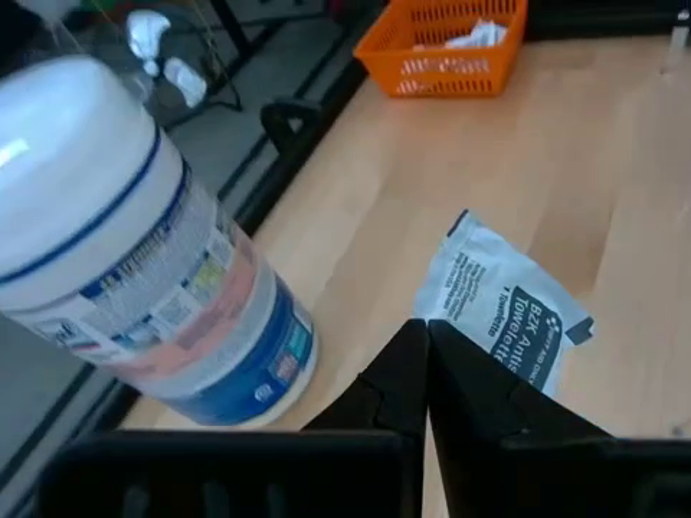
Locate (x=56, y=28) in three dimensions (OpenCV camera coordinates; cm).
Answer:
(-192.1, -154.4, 325.9)

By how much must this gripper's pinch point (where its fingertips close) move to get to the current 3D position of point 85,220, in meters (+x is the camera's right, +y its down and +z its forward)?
(-0.117, -0.034, 0.075)

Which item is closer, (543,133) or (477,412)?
(477,412)

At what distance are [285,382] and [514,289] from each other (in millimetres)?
195

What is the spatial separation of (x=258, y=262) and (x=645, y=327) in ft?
0.73

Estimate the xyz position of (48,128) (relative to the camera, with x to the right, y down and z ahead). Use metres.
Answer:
(-0.113, -0.050, 0.186)

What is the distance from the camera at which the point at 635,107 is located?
0.35 metres

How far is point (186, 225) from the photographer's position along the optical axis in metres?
0.22

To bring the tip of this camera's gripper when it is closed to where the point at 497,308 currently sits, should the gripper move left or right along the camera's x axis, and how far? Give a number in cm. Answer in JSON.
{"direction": "right", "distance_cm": 2.3}

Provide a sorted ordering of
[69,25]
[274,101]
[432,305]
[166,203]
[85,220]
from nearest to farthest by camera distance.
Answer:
[432,305], [85,220], [166,203], [274,101], [69,25]

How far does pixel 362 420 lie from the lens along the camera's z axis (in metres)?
0.06

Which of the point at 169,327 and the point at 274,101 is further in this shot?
the point at 274,101

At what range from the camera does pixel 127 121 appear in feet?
0.66

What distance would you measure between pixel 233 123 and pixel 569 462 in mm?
2258

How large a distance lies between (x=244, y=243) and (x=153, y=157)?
0.07 meters

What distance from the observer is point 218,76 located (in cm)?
257.5

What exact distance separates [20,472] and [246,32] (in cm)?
295.2

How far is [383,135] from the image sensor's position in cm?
45.5

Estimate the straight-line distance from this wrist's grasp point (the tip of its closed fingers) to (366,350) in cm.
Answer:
20.9

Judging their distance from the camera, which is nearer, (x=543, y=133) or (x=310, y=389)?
(x=310, y=389)

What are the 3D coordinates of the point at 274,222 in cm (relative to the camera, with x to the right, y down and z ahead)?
(-6.4, -3.3, 43.3)

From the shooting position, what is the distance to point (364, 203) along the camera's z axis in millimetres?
405

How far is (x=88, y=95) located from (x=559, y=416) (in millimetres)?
207

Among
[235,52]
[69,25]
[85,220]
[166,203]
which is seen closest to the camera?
[85,220]

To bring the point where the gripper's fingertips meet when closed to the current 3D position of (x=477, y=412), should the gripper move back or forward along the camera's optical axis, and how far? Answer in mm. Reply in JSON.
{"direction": "back", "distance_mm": 44}

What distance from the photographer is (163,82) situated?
260.6 cm

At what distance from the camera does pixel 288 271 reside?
387 millimetres
